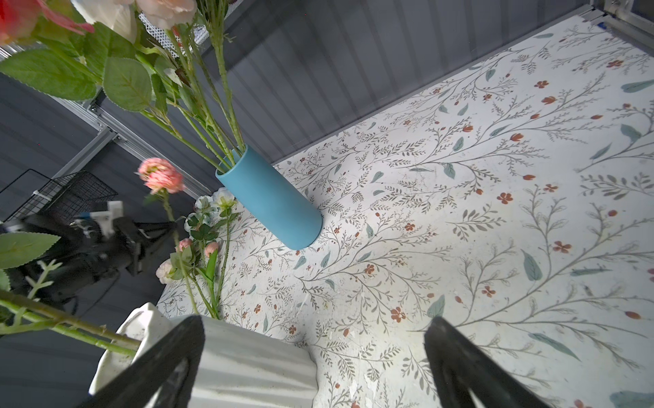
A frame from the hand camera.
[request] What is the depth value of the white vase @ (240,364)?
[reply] 23.1 cm
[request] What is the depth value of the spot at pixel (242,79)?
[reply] 61.3 cm
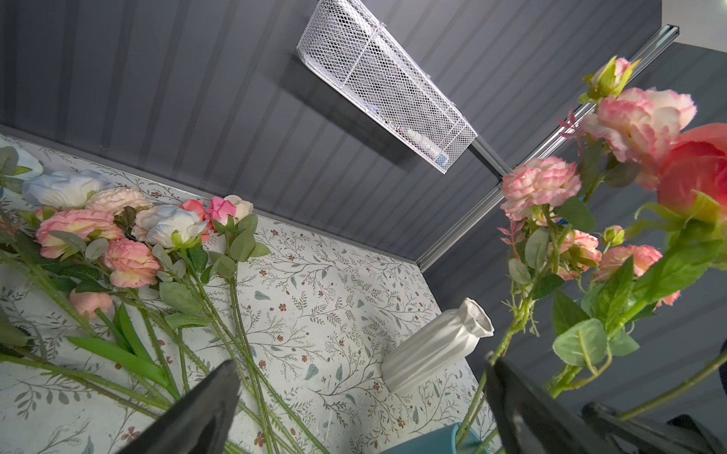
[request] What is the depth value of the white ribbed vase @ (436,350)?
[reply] 47.1 cm
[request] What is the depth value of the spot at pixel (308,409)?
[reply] 41.1 cm
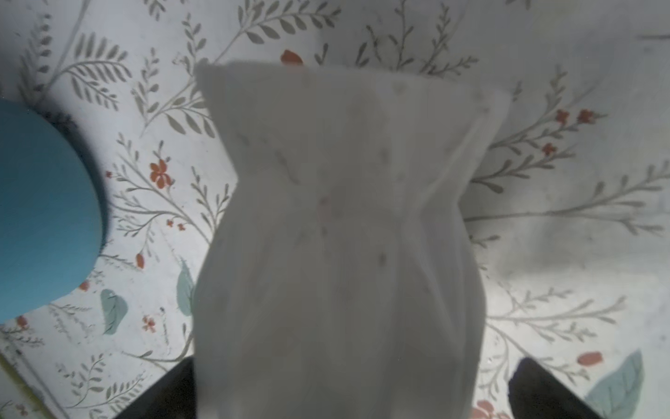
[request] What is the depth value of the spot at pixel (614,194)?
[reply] 9.5 cm
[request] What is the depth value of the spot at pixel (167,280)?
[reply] 17.6 cm
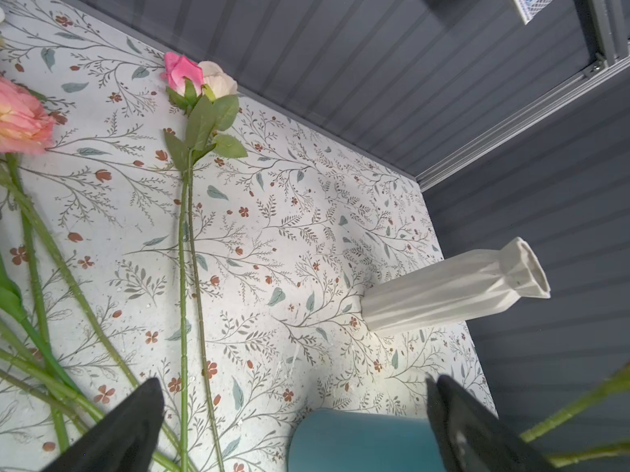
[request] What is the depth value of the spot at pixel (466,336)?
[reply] 68.4 cm
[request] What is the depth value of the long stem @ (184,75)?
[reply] 34.9 cm
